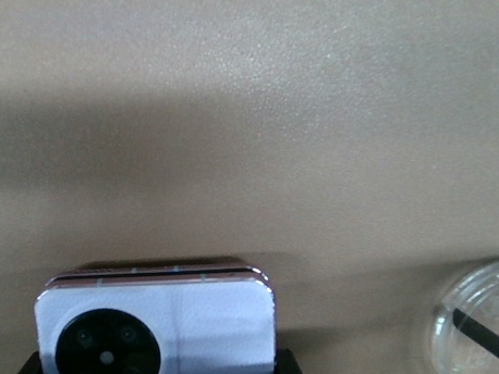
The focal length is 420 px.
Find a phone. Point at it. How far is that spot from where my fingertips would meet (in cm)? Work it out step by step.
Where the fingertips would meet: pixel (163, 362), depth ~ 16.4 cm
Phone: pixel (157, 366), depth ~ 12.9 cm
Forward = object depth - fingertip depth = 12.9 - 16.4 = -3.5 cm
Right of the fingertips ~ 0.0 cm
Down from the fingertips ~ -1.1 cm
Distance = sqrt(forward**2 + right**2 + down**2) = sqrt((-3.5)**2 + 0.0**2 + (-1.1)**2) = 3.7 cm
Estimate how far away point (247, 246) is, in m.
0.147
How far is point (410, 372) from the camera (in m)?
0.161
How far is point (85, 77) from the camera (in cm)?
13.2
